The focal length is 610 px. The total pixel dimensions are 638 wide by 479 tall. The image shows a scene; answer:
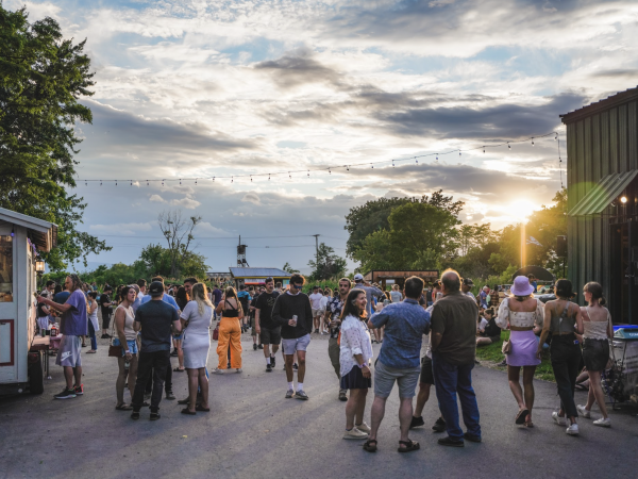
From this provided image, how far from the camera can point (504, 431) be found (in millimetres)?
7402

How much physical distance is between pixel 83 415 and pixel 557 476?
20.4ft

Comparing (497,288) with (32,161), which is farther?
(497,288)

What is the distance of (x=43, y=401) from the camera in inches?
378

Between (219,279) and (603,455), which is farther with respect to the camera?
(219,279)

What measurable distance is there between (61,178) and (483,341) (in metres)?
24.4

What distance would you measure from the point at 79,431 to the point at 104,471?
6.14ft

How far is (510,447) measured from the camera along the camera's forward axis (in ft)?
21.9

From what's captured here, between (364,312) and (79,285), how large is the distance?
5.78 meters

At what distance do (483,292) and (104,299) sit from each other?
14.8 meters

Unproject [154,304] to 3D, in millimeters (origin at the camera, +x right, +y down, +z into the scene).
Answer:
(-2255, 898, 8391)

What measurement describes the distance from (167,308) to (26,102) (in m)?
19.8

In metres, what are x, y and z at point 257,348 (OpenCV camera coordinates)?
(-1.78, 3.17, 17.80)

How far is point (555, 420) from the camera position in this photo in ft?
25.8

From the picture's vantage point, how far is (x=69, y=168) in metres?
33.2

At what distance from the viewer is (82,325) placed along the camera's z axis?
10086mm

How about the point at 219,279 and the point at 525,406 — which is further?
the point at 219,279

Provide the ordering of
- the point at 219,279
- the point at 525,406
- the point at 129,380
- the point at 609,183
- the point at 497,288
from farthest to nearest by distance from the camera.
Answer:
1. the point at 219,279
2. the point at 497,288
3. the point at 609,183
4. the point at 129,380
5. the point at 525,406

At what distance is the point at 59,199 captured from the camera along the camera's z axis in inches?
1182

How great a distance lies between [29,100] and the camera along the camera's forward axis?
24688mm

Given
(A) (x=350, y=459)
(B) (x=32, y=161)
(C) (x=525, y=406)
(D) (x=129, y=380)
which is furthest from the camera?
(B) (x=32, y=161)

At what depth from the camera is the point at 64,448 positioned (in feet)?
22.4

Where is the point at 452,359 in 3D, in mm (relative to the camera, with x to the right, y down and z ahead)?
(1510, 1353, 6914)
